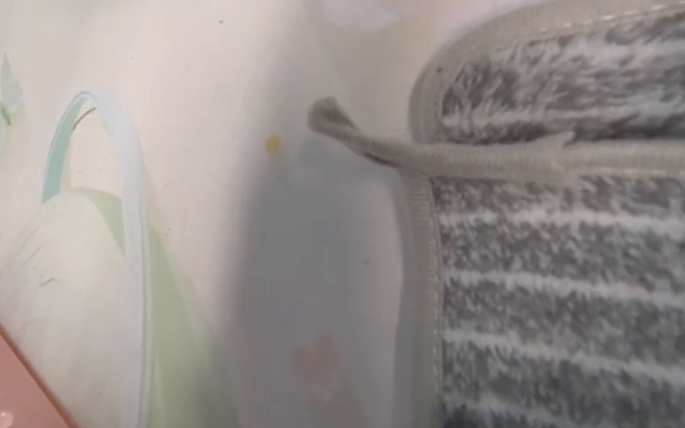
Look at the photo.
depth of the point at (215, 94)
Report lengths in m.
Approx. 0.175 m
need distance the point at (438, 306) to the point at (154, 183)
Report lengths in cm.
Approx. 11.3 cm
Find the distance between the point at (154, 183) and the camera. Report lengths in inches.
Approx. 7.7 in
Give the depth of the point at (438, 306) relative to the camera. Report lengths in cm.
Approx. 13.2 cm
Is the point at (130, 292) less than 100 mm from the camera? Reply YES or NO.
NO
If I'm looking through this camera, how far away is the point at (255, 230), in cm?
Approx. 16.7 cm
